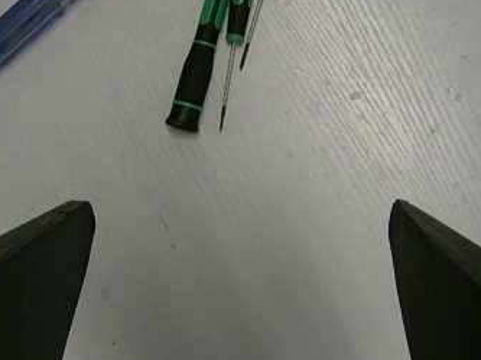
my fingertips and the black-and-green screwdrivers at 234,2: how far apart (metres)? Looks like 0.188 metres.
